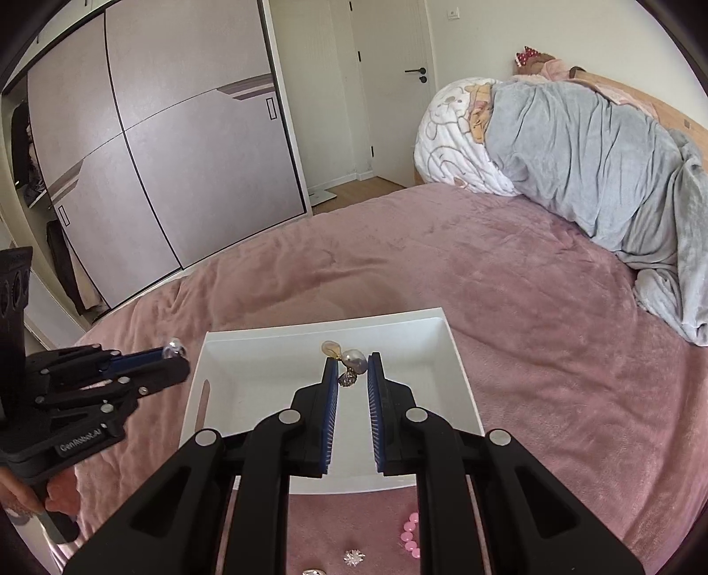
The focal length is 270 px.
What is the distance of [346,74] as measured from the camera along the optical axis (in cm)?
177.1

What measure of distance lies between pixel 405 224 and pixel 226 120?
4.284 feet

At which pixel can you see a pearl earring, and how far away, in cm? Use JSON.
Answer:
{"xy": [354, 361], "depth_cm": 12.1}

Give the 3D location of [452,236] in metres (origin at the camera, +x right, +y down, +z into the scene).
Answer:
(0.218, -0.127, 0.564)

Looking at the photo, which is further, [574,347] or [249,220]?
[249,220]

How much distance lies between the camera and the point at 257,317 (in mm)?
441

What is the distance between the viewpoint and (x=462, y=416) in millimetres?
238

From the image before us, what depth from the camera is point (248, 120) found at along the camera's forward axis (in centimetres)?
125.0

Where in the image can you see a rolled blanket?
(597, 168)

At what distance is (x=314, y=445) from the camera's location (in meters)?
0.070

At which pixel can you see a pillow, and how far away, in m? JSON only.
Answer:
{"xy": [451, 141], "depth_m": 0.671}

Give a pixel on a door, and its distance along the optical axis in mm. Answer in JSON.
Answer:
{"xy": [390, 89], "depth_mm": 1646}

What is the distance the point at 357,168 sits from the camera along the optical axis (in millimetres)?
2415

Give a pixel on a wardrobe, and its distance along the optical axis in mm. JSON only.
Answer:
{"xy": [155, 155], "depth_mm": 1058}

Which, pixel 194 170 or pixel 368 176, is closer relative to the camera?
pixel 194 170

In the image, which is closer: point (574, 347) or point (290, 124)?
point (574, 347)

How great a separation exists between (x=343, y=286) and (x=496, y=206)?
513 mm

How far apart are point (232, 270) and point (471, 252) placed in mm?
489

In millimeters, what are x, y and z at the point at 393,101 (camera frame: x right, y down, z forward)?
(306, -1491, 1707)

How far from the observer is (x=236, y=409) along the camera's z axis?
33.1 cm

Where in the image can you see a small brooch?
(354, 557)

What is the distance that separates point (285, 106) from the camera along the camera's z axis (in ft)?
4.281

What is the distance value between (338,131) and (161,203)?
1.599 metres
